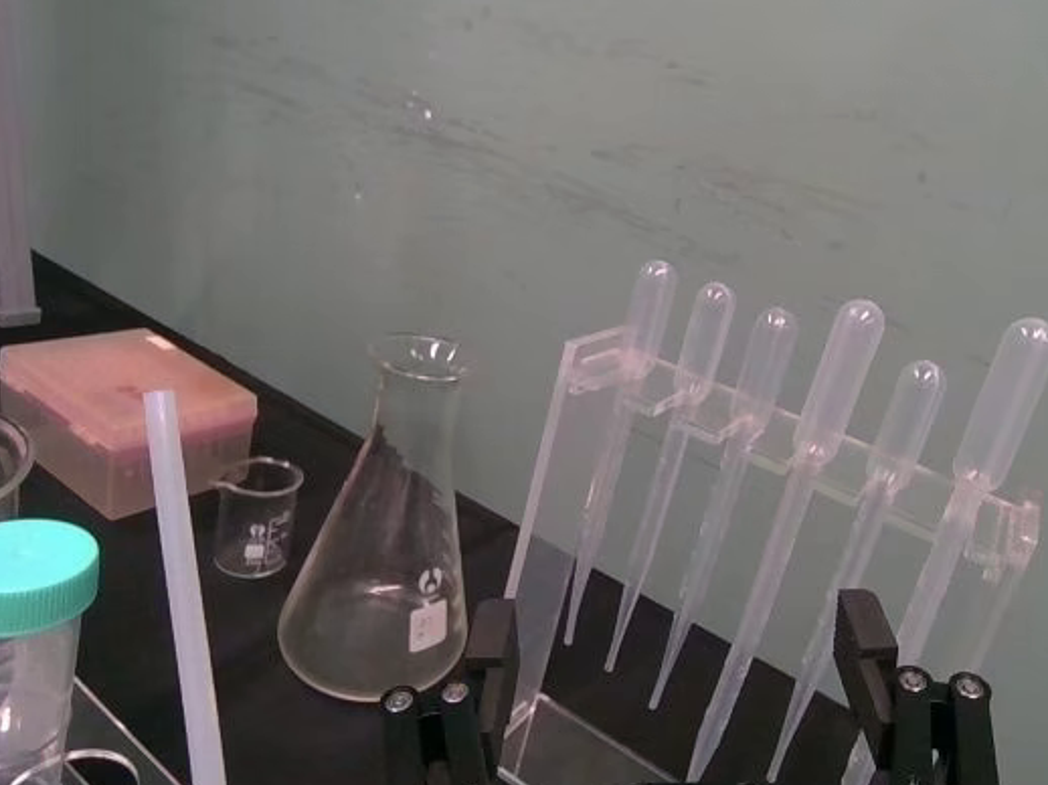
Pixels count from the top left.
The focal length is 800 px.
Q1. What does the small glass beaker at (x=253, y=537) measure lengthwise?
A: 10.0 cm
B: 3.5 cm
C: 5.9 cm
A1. C: 5.9 cm

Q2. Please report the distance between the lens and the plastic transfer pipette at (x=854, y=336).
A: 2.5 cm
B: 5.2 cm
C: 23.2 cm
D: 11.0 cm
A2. C: 23.2 cm

